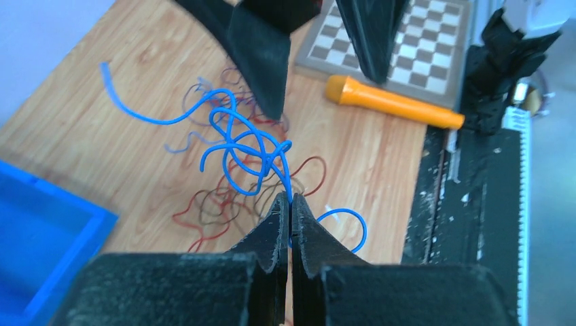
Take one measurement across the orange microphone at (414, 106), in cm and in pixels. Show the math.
True size ~ 23.3 cm
Endpoints: (327, 86), (464, 118)
Size in pixels = sqrt((464 - 327)**2 + (118 - 86)**2) = 141 px
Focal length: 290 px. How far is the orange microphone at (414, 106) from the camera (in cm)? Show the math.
Depth = focal length * true size / size in pixels = 290 * 23.3 / 141 = 47.9 cm
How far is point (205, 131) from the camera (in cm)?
50.6
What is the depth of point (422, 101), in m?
0.502
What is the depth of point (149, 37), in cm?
60.2
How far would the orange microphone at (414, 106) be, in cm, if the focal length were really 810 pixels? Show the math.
Depth = focal length * true size / size in pixels = 810 * 23.3 / 141 = 133.9 cm
